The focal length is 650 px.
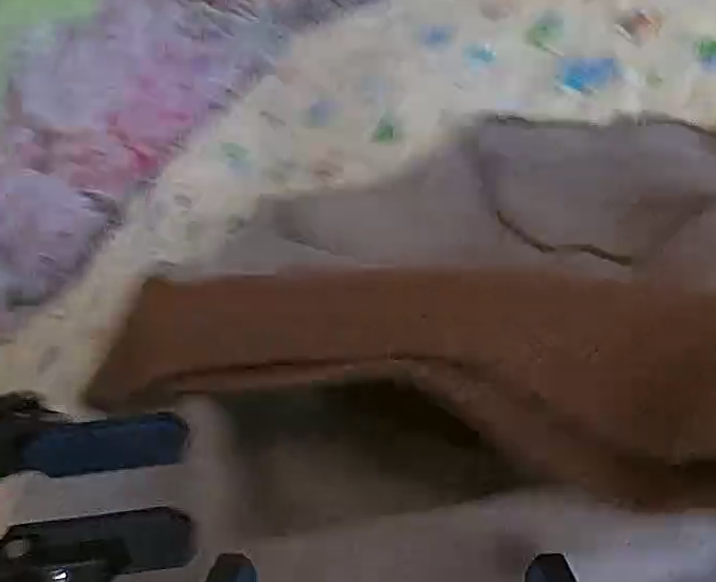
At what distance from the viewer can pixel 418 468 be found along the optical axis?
192 millimetres

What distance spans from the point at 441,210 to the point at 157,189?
41.6cm

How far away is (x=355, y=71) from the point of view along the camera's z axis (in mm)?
493

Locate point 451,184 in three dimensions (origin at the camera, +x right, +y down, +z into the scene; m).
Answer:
(0.042, -0.050, 0.299)

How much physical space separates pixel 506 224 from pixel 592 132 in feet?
0.229

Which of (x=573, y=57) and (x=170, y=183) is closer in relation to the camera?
(x=573, y=57)

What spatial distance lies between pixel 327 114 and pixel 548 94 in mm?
195

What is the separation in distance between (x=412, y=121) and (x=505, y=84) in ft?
0.208

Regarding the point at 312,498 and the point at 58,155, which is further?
the point at 58,155

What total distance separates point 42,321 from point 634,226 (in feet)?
1.815

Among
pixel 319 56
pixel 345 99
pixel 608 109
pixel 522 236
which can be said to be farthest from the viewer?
pixel 319 56

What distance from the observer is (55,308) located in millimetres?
598

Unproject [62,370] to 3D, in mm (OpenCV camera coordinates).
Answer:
(-239, 57, 488)

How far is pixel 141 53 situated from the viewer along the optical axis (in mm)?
653

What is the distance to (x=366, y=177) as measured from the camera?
0.384m

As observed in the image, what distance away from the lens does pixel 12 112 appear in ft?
1.976

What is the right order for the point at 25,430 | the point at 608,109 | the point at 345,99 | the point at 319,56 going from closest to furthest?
the point at 25,430 < the point at 608,109 < the point at 345,99 < the point at 319,56

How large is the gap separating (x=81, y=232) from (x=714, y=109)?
0.578 meters

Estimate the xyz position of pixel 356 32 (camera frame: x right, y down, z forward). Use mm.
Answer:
(-3, -228, 543)

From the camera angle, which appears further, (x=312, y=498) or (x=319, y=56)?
(x=319, y=56)

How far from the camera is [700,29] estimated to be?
0.933ft

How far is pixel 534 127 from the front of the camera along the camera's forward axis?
30.6cm

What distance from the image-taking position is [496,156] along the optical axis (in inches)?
11.70
